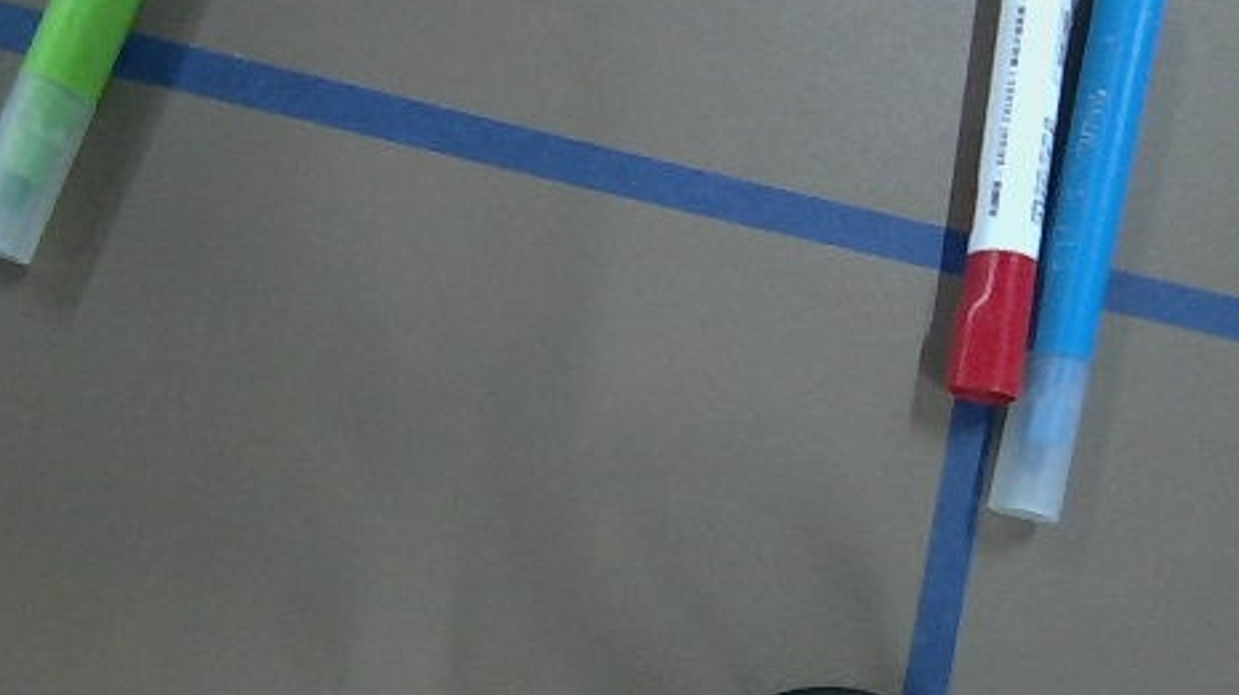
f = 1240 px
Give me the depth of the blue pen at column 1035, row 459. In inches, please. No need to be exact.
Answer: 11 inches, roughly.
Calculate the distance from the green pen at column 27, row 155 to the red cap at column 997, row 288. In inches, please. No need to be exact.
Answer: They're about 8 inches apart.
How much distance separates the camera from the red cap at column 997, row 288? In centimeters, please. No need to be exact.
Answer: I'd say 27 centimeters.
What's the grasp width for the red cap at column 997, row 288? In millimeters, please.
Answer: It's about 15 millimeters across.
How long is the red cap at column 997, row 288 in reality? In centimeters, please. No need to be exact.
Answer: close to 3 centimeters
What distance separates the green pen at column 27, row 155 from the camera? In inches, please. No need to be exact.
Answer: Around 10 inches.
